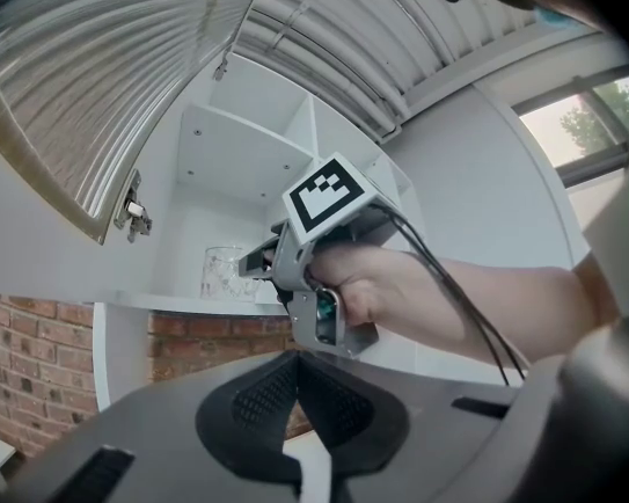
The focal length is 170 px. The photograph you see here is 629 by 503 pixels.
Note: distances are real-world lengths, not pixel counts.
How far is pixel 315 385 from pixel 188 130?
42.7cm

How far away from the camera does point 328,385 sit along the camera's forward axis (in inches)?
2.91

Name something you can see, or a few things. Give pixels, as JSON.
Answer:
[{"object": "cup", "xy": [220, 271]}]

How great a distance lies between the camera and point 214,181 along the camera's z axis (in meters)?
0.399

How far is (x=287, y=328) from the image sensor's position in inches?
21.77

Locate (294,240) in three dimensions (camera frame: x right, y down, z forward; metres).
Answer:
(-0.015, -0.009, 0.138)

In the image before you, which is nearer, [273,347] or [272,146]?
[272,146]

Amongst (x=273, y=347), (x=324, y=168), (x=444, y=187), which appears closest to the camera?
(x=324, y=168)

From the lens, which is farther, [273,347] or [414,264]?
[273,347]

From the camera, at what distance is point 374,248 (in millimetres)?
144

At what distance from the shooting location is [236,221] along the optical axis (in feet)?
1.516

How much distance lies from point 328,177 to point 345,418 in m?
0.158

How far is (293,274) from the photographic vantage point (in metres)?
0.132

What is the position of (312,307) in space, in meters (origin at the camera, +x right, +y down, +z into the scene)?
(-0.001, 0.046, 0.139)

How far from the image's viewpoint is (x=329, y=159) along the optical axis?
0.479 ft

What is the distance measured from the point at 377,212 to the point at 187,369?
1.797 ft

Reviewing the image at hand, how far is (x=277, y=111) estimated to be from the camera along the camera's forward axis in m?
0.512

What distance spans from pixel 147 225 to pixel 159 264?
0.208 m
